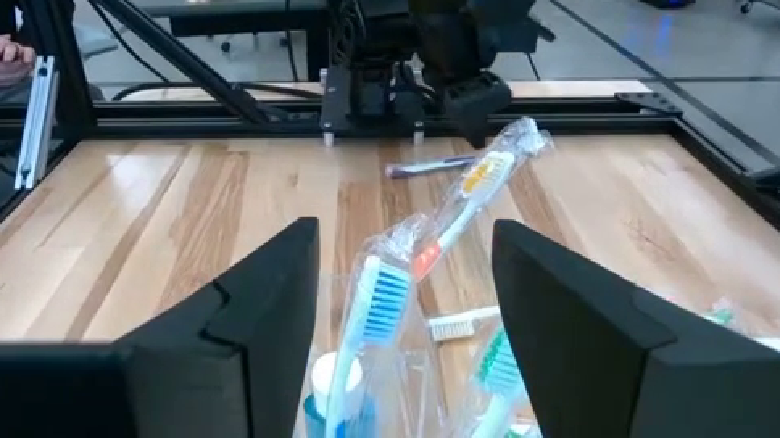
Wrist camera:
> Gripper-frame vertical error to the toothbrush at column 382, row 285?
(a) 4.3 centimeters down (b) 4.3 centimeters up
(a)
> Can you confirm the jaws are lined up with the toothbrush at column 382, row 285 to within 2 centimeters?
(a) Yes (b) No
(b)
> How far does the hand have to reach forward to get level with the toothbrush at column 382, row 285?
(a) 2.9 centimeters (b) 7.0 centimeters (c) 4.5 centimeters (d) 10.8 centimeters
(c)
